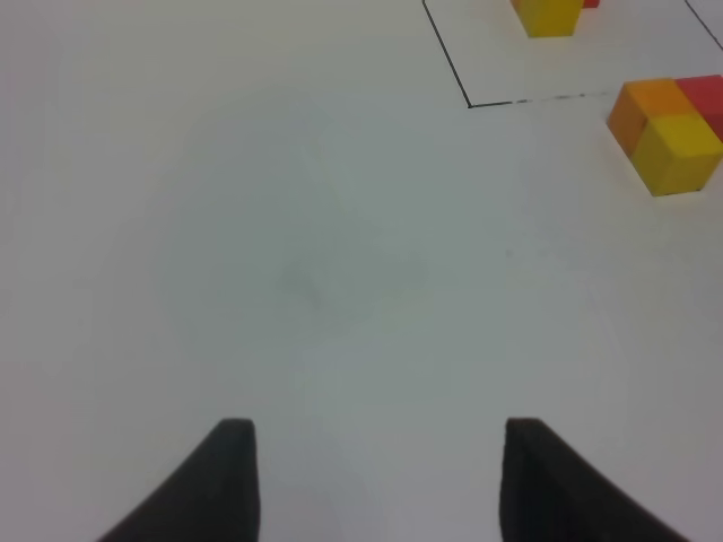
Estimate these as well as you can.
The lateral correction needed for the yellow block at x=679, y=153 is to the right.
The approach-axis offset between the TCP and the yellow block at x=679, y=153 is 14 in.
